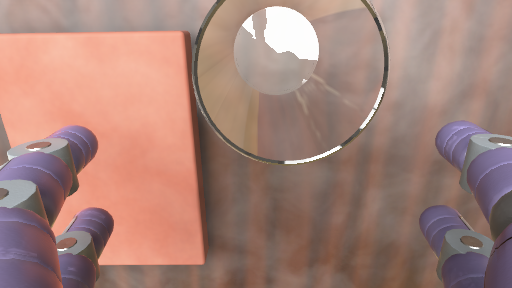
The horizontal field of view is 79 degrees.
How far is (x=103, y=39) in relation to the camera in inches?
7.50

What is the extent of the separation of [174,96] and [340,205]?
0.157 metres

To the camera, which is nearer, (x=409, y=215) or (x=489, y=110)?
(x=489, y=110)

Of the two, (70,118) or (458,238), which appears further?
(70,118)

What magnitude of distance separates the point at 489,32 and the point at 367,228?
6.62 inches

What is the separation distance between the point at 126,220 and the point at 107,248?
1.29 inches

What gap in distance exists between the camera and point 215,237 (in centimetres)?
26.9

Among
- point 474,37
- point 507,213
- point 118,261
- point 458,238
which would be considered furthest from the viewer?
point 118,261

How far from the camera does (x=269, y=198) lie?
254mm

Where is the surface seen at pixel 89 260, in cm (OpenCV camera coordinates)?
(-6.9, 4.8, 12.8)

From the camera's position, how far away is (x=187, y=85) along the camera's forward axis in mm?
201

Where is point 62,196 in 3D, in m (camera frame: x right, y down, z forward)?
(-0.063, 0.017, 0.101)

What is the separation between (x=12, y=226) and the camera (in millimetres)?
67

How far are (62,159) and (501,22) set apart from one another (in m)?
0.265

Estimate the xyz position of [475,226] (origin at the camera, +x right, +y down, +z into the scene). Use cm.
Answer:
(18.5, 7.0, 26.2)

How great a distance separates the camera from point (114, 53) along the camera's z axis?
19.3 centimetres

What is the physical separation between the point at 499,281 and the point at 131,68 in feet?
0.657

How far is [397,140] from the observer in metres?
0.235

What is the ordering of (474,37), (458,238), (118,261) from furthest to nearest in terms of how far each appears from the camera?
(118,261) > (474,37) > (458,238)

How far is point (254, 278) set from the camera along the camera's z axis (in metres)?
0.284

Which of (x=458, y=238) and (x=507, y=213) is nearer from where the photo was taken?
(x=507, y=213)

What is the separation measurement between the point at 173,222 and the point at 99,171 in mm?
65

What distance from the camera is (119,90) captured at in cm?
20.2
